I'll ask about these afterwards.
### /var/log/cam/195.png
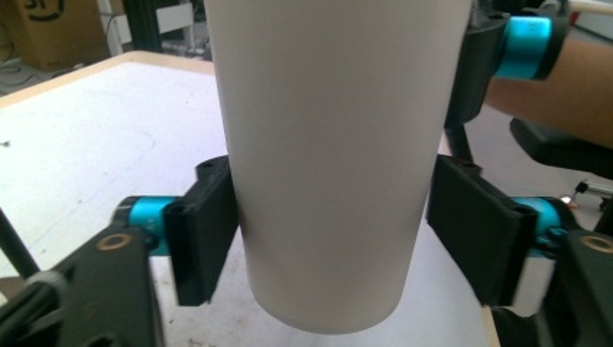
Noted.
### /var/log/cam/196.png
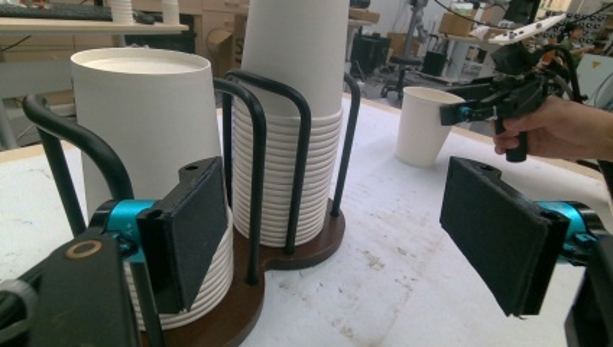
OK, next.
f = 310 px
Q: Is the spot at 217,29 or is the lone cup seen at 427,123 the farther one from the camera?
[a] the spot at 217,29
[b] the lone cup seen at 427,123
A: a
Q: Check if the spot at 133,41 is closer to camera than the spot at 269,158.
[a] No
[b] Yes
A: a
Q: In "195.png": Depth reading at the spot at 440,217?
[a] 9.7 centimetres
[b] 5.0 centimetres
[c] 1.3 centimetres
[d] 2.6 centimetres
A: a
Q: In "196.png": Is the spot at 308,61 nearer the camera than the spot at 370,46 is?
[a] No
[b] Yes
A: b
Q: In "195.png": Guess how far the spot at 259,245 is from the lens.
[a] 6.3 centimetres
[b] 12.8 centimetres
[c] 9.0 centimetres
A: c
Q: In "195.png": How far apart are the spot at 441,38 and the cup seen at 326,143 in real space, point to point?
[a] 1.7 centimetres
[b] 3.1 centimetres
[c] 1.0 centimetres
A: b
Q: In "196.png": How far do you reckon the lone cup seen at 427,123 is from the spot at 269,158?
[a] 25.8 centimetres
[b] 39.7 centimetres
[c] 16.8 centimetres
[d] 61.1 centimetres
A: a
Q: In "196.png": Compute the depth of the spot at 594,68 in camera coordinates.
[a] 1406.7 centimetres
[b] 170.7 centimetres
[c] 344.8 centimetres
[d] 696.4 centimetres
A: c
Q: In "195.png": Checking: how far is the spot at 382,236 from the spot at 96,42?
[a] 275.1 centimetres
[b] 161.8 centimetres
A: a
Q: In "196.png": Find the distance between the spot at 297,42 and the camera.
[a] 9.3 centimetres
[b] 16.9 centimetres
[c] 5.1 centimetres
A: b
